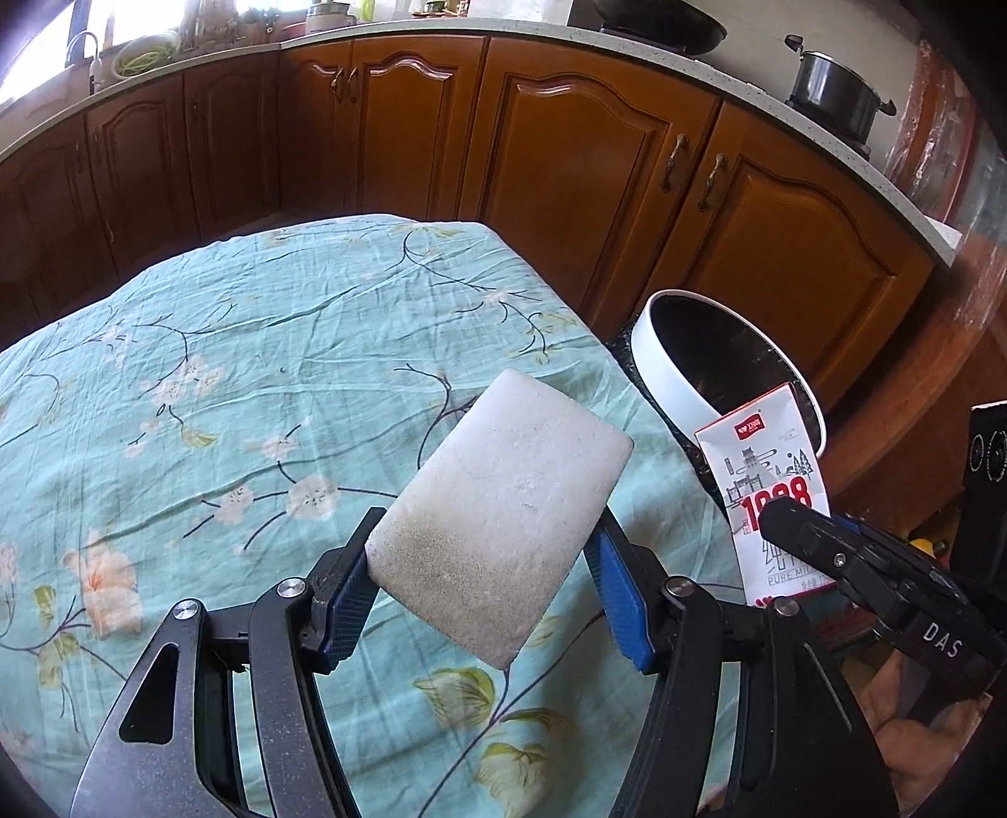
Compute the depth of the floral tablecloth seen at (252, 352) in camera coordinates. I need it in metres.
0.226 metres
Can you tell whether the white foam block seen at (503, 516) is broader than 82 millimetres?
no
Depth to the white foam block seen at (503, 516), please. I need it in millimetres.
97 millimetres
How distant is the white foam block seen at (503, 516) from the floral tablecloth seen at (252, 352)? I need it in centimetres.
21.7 centimetres
